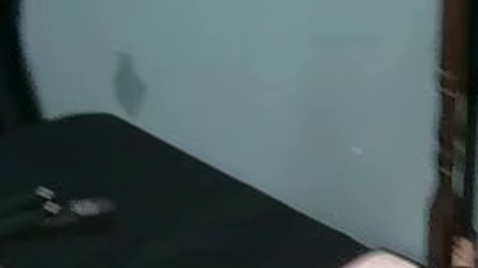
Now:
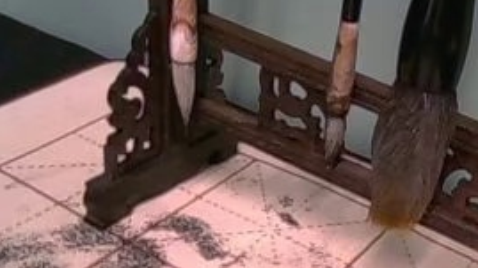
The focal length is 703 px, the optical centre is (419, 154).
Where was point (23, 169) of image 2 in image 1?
out of view
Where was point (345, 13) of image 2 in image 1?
out of view
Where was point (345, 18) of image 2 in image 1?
out of view
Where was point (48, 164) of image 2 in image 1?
out of view
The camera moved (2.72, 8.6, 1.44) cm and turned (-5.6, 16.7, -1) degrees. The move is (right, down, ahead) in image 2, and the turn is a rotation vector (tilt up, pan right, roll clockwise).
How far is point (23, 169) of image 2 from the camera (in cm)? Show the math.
Match in image 1: out of view, so can't triangulate
Depth by eye ≈ 37.4 cm
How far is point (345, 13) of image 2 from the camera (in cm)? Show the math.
Match in image 1: out of view, so can't triangulate
Depth by eye ≈ 27.2 cm
